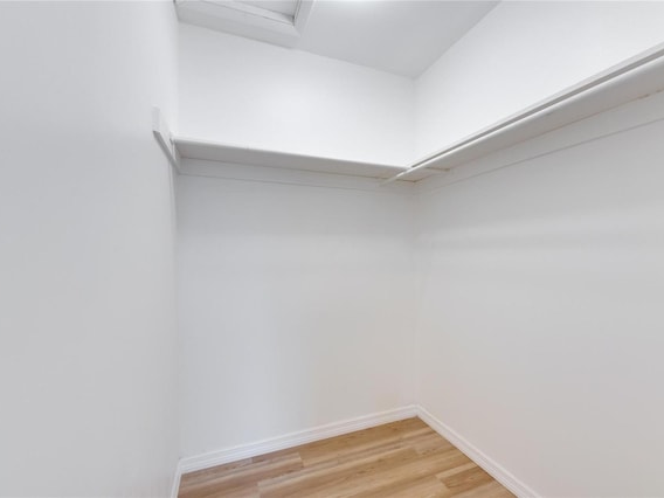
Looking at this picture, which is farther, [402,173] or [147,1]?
[402,173]

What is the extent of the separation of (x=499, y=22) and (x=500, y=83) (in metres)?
0.34

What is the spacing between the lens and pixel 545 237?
138 centimetres

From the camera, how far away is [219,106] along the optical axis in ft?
5.80

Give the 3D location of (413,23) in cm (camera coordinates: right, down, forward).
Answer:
(50, -138, 172)

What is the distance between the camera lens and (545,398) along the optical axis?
1377mm

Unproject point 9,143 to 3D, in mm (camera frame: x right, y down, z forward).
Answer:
(-434, -143, 392)

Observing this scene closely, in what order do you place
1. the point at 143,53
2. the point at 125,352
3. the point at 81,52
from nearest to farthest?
the point at 81,52
the point at 125,352
the point at 143,53

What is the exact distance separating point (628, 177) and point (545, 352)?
0.86 meters

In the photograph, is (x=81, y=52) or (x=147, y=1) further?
(x=147, y=1)

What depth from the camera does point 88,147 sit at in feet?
1.96

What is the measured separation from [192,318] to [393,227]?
1.53 m

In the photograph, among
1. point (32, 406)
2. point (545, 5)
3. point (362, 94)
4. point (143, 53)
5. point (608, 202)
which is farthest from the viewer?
point (362, 94)

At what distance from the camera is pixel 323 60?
2004 millimetres

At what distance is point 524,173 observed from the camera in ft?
4.85

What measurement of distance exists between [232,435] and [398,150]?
232 cm

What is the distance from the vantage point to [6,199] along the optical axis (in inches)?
15.1

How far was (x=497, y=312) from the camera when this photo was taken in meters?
1.63

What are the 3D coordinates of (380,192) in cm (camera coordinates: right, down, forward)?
(38, -43, 216)

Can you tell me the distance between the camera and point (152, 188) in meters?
1.10

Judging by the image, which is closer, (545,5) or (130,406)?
(130,406)

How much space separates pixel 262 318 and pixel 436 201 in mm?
1499

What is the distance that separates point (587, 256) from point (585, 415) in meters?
0.71
